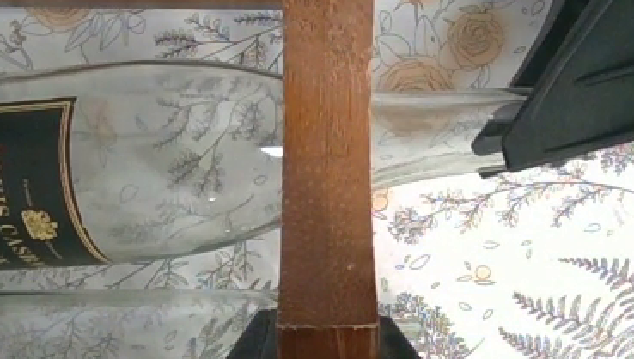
> Depth reading at the point at (416, 122) (inches)?
10.7
> In this picture, how far from the camera is the point at (74, 146) (inches)?
10.8
> closer to camera: the point at (88, 167) or the point at (330, 267)?
point at (330, 267)
> What's the z-distance of the point at (610, 241) from the camera (inches)?
14.3
